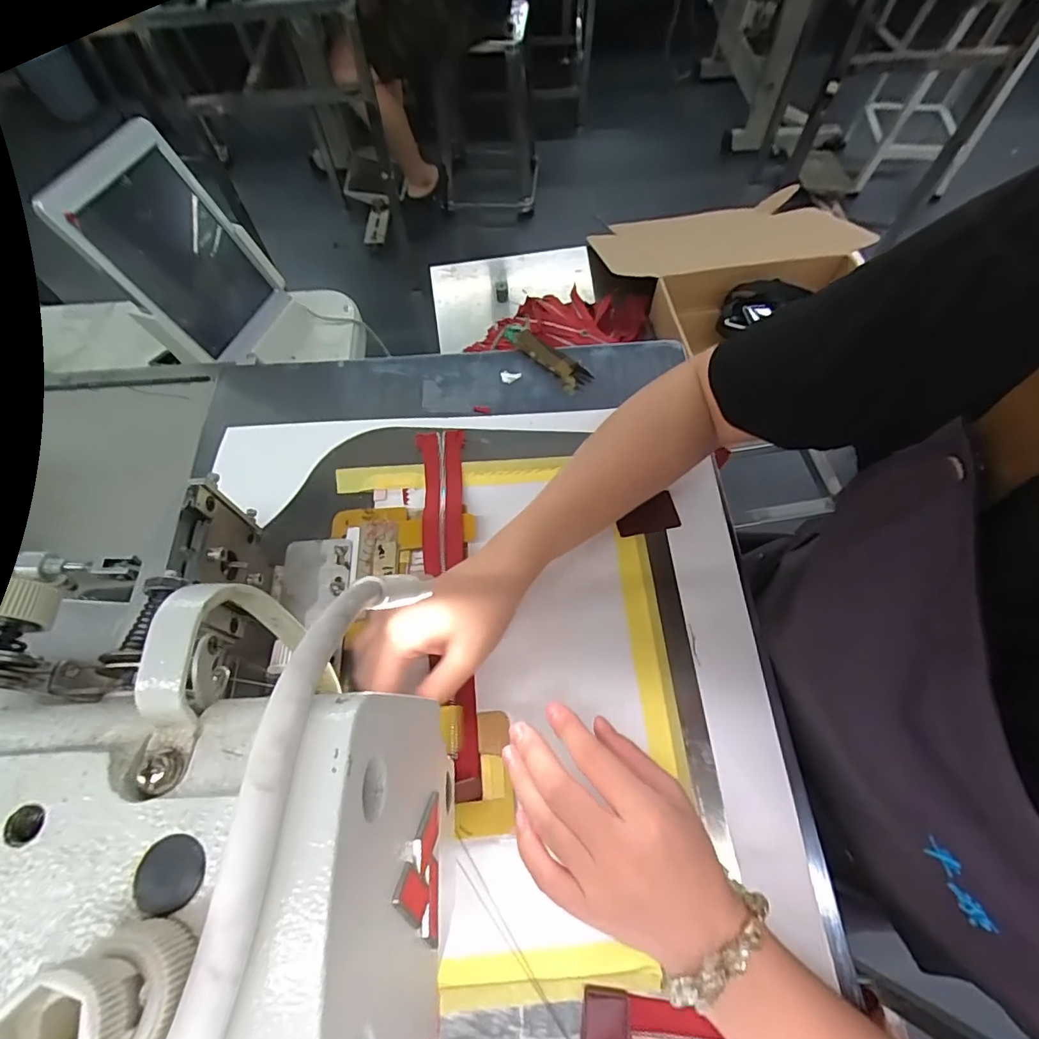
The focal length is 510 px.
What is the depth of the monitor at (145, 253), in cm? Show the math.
Opposite edges: (82, 157), (250, 351)
Actual span: about 27.7 cm
Apparent span = sqrt((250 - 82)^2 + (351 - 157)^2) = 257 px
Depth = focal length * actual span / apparent span = 510 * 27.7 / 257 = 55.0 cm
